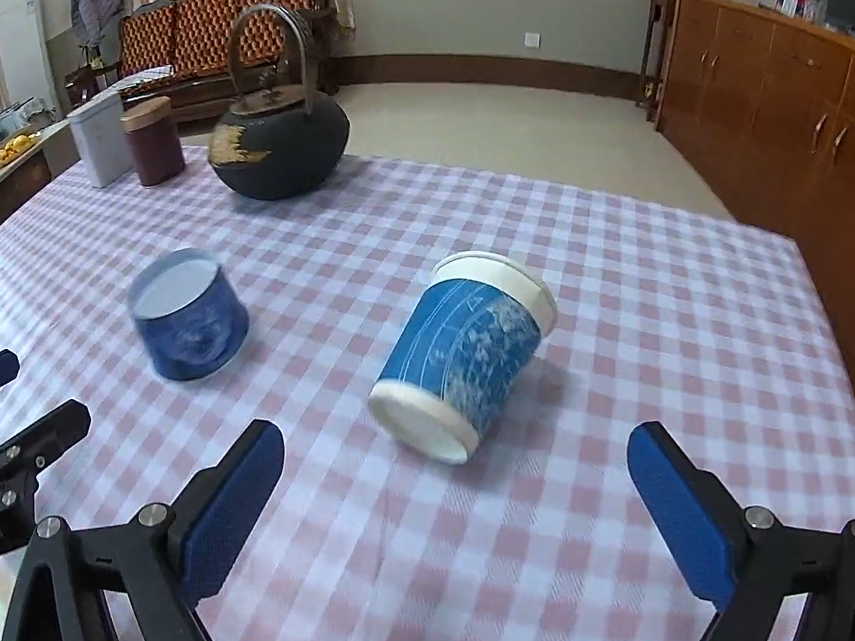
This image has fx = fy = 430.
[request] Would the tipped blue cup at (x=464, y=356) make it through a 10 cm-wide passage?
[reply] yes
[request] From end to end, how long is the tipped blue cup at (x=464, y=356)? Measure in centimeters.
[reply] about 9.9 cm
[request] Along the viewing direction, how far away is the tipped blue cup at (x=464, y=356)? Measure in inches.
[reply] about 6.9 in
